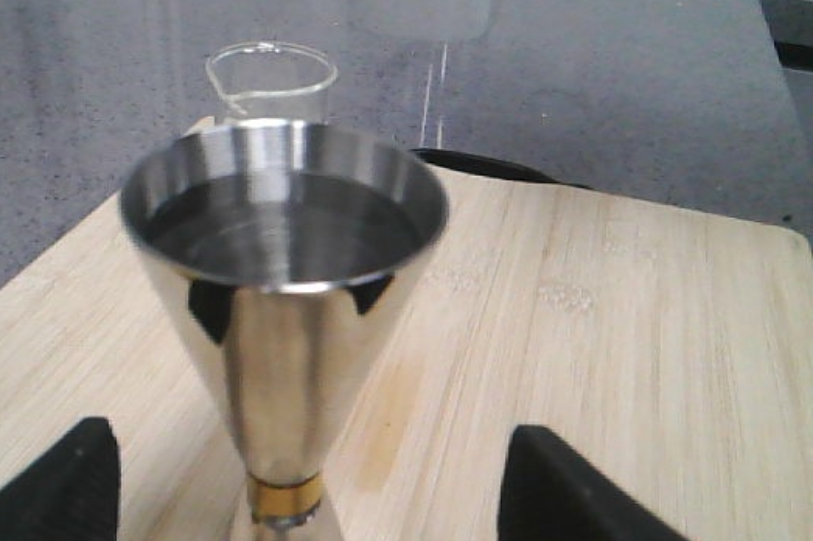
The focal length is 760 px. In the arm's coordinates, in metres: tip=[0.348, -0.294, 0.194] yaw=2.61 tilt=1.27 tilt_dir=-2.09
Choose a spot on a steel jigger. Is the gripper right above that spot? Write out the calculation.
Steel jigger: at (286, 366)
Where the gripper would land: (313, 474)
Error right in the picture ≈ -0.004 m
Error up in the picture ≈ 0.003 m
Picture right, in the arm's axes = (cos(yaw), sin(yaw)) = (cos(2.61), sin(2.61)) = (-0.862, 0.507)
Picture up, in the arm's axes = (-sin(yaw), cos(yaw)) = (-0.507, -0.862)
Move = error right * picture right + error up * picture up = -0.004 * (-0.862, 0.507) + 0.003 * (-0.507, -0.862) = (0.002, -0.005) m
Goal = tip + move = (0.348, -0.294) + (0.002, -0.005) = (0.350, -0.299) m
Length of the move = sqrt(0.002^2 + (-0.005)^2) = 0.005 m
Lined up (within 0.02 m)? 0.005 < 0.02, so yes
